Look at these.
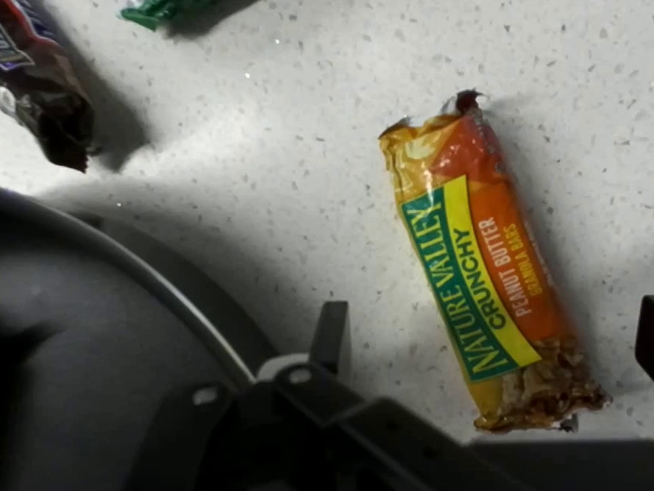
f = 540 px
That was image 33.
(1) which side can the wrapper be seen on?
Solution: right
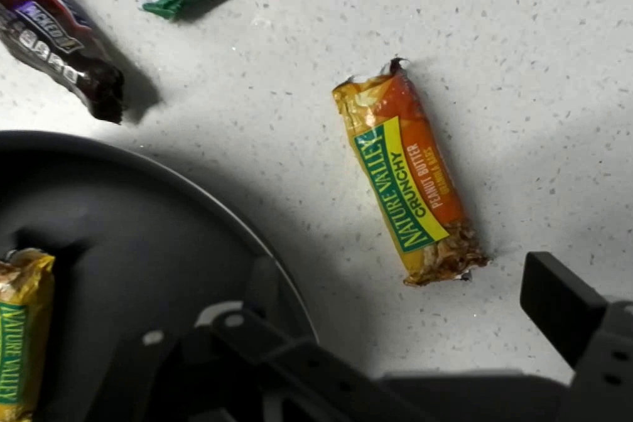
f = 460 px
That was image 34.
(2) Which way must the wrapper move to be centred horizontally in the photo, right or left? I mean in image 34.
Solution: left
